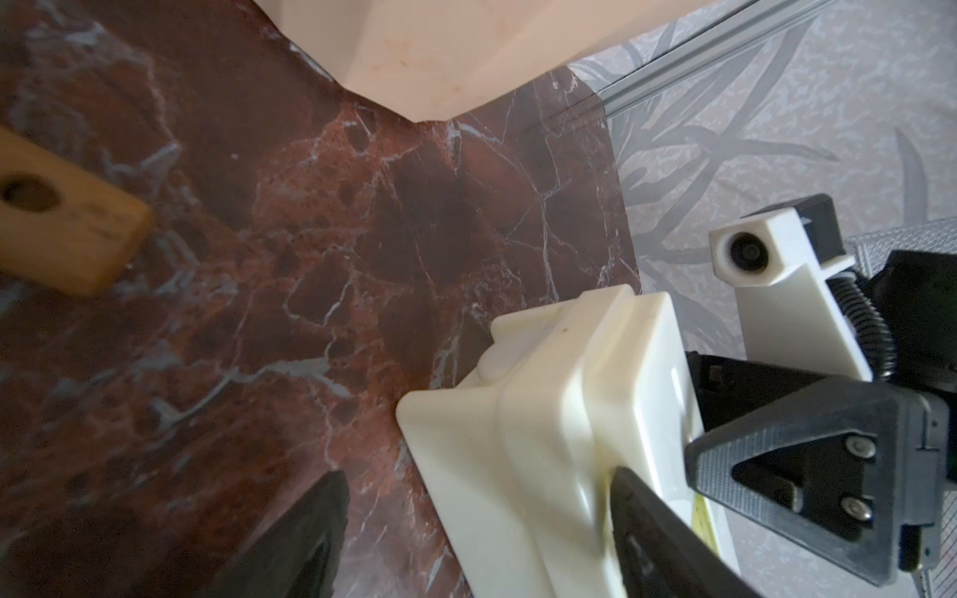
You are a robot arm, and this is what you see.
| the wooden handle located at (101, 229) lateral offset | Left 7.3 centimeters. |
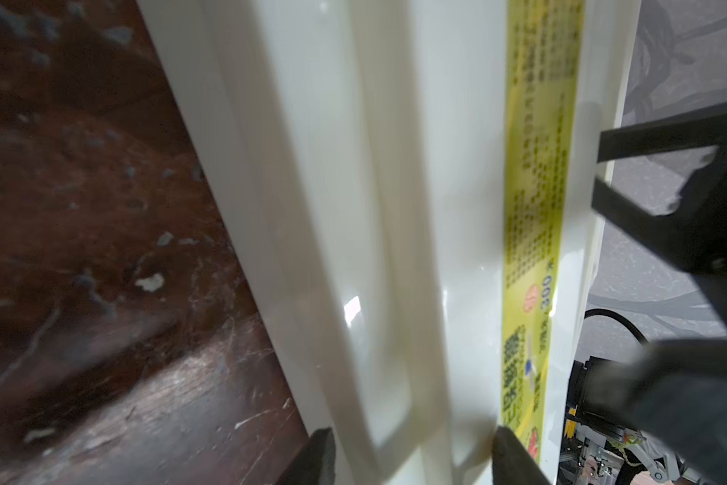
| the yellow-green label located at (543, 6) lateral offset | Right 2.4 centimeters. |
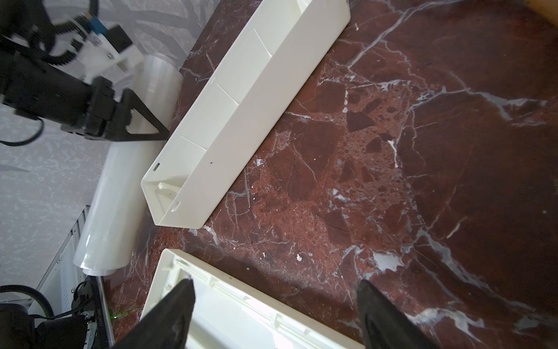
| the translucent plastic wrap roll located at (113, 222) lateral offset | Left 23.6 centimeters. |
